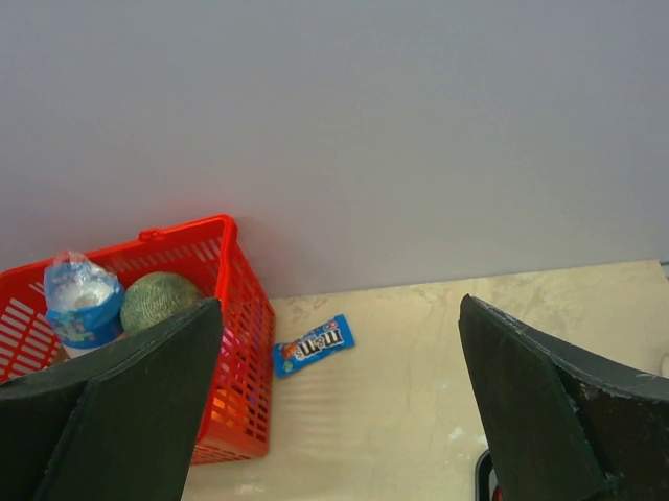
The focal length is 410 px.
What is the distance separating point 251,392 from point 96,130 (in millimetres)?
404

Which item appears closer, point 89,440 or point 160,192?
point 89,440

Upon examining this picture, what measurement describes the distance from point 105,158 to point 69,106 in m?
0.07

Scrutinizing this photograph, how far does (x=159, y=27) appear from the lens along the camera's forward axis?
41.1 centimetres

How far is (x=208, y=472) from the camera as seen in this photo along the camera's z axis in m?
0.63

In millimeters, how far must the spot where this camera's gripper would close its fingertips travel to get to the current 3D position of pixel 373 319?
564

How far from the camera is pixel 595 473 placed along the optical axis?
0.07m

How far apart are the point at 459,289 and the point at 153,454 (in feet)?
2.12

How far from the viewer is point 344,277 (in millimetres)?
722

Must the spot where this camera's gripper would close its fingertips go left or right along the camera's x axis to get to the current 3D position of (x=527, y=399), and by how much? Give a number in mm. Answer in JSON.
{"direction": "right", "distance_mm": 44}

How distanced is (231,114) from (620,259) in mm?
605

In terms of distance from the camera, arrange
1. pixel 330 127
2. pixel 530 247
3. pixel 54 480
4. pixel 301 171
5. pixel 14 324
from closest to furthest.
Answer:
pixel 54 480
pixel 330 127
pixel 301 171
pixel 530 247
pixel 14 324

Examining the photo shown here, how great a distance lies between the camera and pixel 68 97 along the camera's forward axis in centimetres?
47.9

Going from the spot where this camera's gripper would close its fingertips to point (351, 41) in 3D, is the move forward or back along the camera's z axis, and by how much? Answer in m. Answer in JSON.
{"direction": "forward", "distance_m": 0.258}

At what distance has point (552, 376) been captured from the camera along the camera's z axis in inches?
3.26

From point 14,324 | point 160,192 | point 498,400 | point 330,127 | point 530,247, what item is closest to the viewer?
point 498,400

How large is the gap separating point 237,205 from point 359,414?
359mm

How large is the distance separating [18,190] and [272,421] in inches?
20.37

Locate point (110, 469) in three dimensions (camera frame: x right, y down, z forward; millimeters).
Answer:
(-45, 41, 78)

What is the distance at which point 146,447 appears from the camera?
0.305 feet

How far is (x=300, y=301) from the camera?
2.530 feet

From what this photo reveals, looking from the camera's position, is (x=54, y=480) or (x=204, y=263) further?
(x=204, y=263)

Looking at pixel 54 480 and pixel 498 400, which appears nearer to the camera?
pixel 54 480

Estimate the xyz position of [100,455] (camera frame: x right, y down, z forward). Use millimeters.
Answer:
(-45, 37, 76)

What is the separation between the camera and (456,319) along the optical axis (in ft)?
2.16

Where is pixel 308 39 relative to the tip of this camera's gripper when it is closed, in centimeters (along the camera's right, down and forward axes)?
(-3.3, -23.6, 26.0)

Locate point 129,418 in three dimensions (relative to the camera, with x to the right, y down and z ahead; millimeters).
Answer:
(-45, 34, 85)
